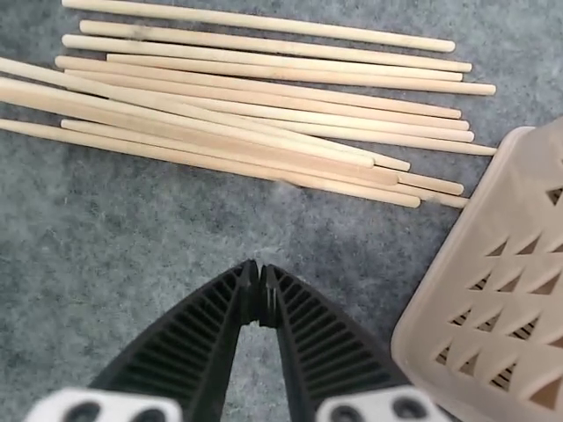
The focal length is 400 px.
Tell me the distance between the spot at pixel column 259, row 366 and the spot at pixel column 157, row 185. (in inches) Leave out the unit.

3.6

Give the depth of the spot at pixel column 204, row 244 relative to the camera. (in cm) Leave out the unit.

18.0

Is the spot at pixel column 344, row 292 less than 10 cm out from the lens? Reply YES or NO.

NO

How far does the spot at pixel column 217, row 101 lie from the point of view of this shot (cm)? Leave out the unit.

19.0

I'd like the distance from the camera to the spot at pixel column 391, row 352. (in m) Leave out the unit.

0.180

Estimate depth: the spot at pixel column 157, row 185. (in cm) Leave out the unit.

18.2

